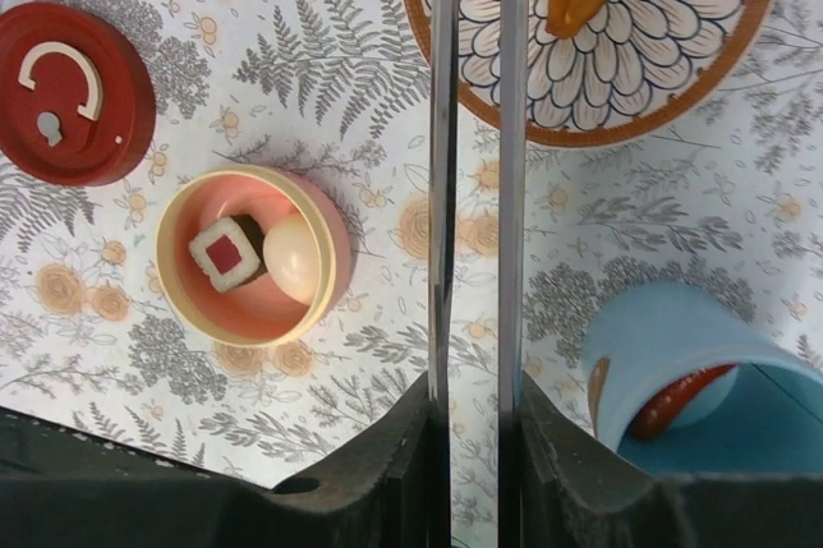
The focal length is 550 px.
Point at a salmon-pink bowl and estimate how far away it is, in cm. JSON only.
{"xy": [248, 316], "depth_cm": 37.3}
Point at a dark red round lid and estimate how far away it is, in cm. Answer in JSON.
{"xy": [64, 88], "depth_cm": 36.2}
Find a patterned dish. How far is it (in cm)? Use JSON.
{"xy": [617, 77], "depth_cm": 33.0}
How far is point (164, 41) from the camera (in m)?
0.36
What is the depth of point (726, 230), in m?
0.36
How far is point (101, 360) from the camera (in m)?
0.43
